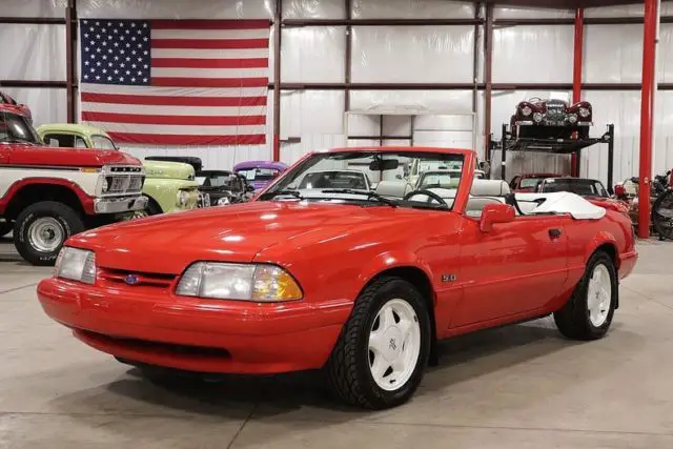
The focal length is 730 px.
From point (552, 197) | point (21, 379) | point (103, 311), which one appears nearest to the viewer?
point (103, 311)

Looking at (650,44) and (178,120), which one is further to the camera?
(178,120)

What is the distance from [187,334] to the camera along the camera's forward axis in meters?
2.95

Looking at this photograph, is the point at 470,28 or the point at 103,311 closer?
the point at 103,311

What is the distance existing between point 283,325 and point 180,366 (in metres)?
0.50

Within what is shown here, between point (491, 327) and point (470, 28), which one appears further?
point (470, 28)

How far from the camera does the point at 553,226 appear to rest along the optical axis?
4539 mm

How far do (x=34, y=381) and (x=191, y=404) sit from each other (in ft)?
3.37

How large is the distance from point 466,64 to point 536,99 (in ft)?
7.07

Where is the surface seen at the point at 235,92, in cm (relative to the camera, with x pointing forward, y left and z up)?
(1919, 269, 351)

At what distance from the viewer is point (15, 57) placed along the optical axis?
19.2 metres

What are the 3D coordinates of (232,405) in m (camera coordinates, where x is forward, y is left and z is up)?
(3.46, 0.49, -0.86)

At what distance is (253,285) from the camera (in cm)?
295

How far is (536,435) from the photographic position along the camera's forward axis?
10.2 ft

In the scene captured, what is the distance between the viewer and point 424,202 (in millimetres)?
4004

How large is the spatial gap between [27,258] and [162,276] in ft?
23.2

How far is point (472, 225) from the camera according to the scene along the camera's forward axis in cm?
387

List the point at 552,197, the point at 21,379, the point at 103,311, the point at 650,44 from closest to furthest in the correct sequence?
the point at 103,311 < the point at 21,379 < the point at 552,197 < the point at 650,44

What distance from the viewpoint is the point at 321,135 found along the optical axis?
1955cm

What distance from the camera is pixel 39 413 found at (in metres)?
3.35

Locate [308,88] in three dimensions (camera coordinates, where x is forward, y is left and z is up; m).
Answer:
(19.48, 0.75, 3.65)

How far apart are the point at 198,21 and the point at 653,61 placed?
11.1 metres

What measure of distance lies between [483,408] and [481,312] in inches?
25.2
